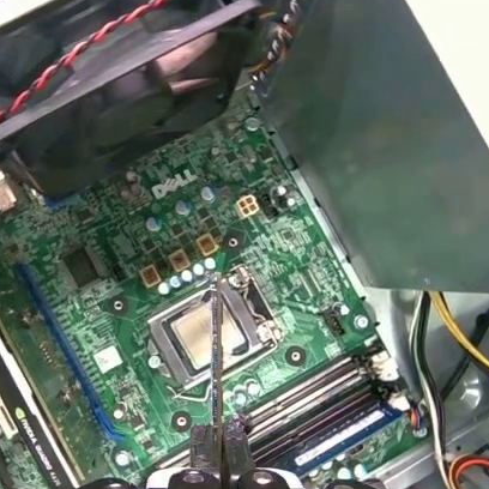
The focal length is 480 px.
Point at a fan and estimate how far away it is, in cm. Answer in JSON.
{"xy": [149, 88], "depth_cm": 16.4}
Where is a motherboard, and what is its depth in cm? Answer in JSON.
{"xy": [48, 321], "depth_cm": 25.8}
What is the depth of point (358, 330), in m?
0.28
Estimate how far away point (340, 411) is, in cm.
26.6
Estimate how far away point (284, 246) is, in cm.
27.8
